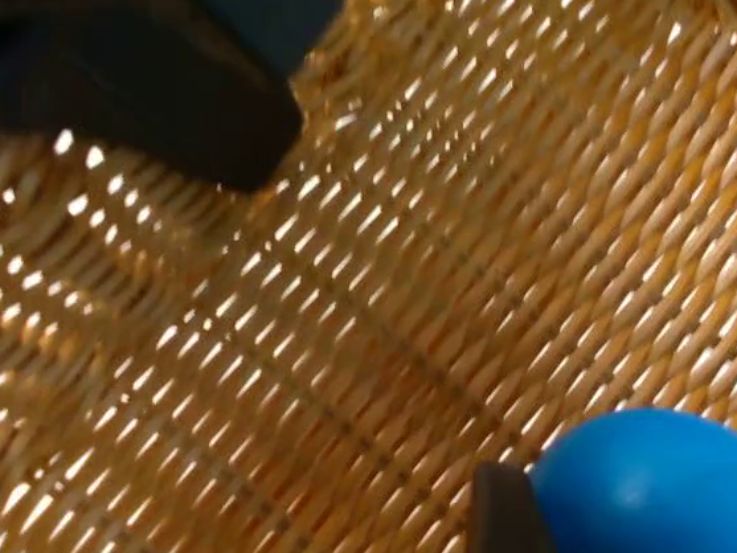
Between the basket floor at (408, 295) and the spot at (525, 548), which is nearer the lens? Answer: the spot at (525, 548)
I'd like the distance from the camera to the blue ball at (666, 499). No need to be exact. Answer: about 103 mm
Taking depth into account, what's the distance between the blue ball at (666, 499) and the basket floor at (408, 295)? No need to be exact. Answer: about 88 mm
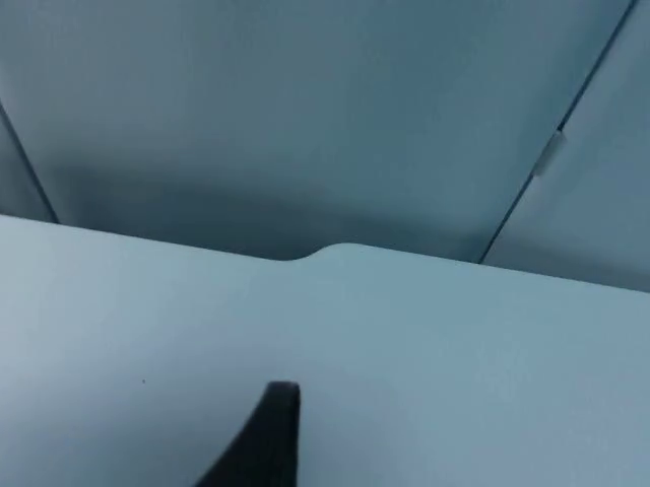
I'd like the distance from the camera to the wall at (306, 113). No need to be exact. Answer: about 427 mm
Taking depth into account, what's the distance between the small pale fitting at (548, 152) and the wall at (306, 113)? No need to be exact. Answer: about 168 mm
